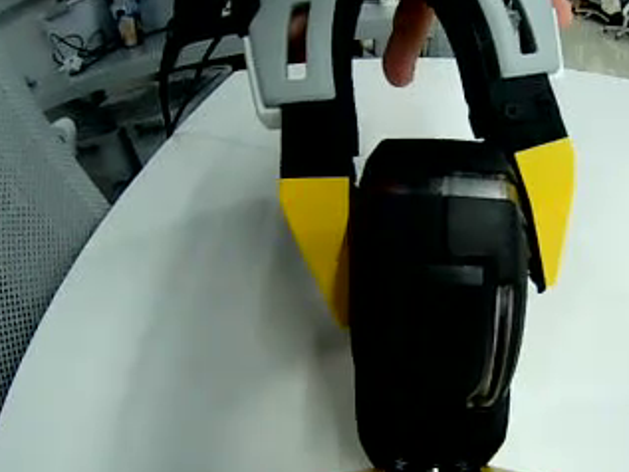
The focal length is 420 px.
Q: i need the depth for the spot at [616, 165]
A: It's 0.239 metres away.
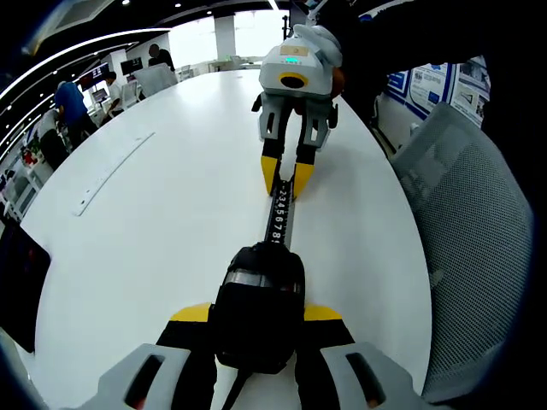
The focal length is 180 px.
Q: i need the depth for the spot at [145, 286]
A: It's 0.154 metres away.
